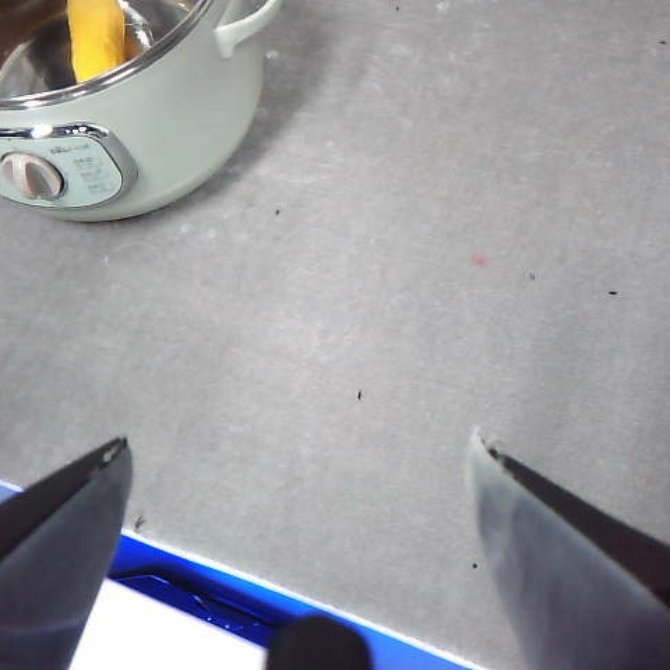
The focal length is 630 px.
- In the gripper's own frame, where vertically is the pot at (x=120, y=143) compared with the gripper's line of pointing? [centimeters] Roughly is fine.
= 4 up
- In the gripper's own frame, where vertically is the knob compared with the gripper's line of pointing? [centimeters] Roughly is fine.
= 2 up
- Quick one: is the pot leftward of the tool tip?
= yes
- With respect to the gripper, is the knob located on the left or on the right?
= left
